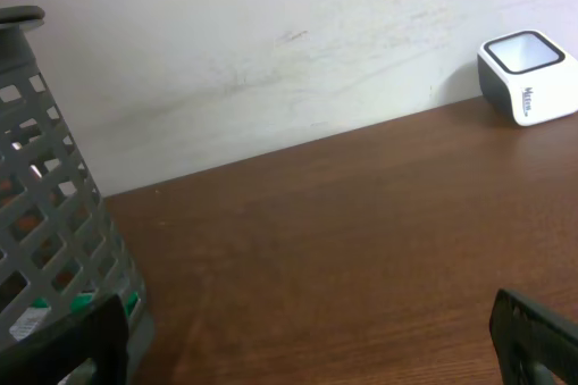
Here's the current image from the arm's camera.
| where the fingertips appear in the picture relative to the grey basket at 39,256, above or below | below |
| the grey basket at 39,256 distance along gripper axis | 12.0 cm |
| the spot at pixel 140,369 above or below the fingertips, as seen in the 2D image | below |
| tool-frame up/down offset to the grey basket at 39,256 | down: 7.6 cm |
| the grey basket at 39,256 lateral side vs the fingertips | left |
